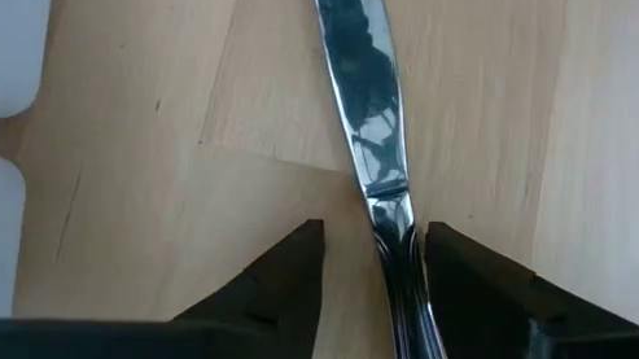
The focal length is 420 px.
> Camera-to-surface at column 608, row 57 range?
0.116 m
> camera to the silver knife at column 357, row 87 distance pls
0.108 m
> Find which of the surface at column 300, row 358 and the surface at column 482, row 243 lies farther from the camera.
The surface at column 482, row 243
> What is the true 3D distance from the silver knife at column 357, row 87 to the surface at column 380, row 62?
0.009 m
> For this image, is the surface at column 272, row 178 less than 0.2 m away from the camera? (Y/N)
Y
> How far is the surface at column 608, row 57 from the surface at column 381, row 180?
0.075 m
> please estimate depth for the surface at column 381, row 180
0.107 m
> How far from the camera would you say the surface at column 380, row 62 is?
0.109 m
